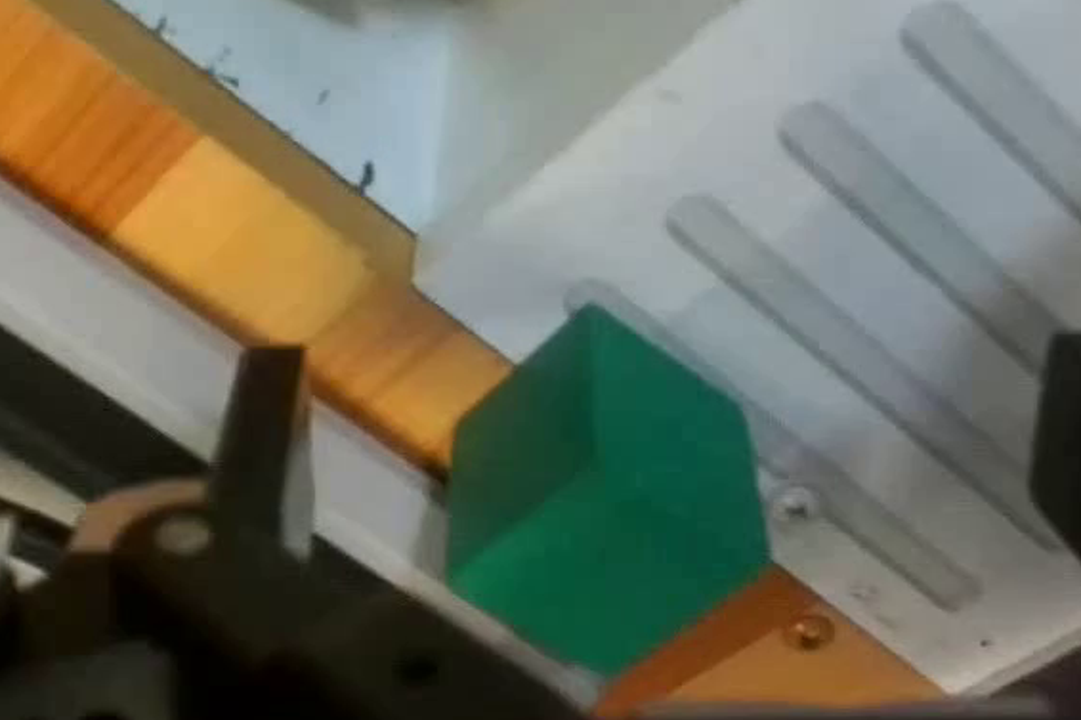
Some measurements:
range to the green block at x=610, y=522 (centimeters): 17
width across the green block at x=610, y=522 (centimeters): 4
